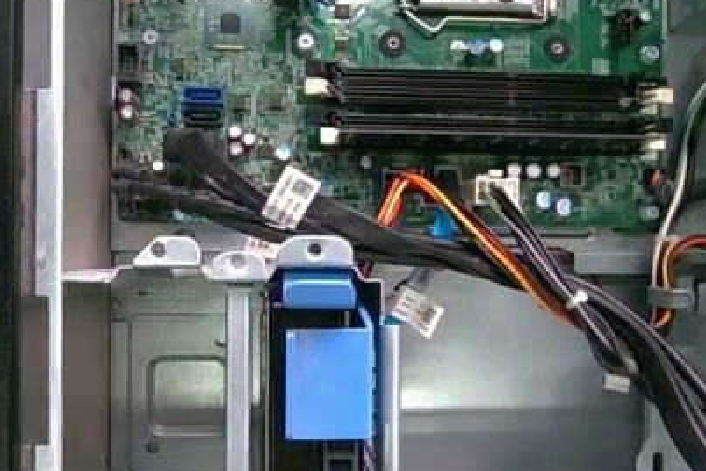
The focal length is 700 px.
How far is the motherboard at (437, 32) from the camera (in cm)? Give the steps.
Real size ≈ 24.4 cm
Endpoints: (116, 32), (662, 32)
Apparent size = 662 − 116 = 546 px
Distance from the camera = focal length × real size ÷ apparent size = 700 × 24.4 ÷ 546 = 31.3 cm
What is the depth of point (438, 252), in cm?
25.2
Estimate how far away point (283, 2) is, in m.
0.28
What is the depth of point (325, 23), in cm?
30.4
